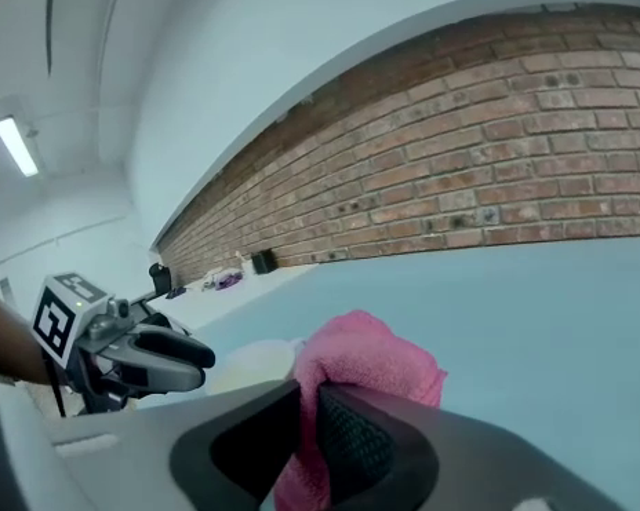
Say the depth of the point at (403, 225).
26.7 in or so.

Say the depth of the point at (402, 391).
3.4 in or so.

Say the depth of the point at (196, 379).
5.6 in or so.

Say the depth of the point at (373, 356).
3.6 in or so.

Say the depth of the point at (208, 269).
72.2 in or so.

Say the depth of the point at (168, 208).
66.2 in or so.

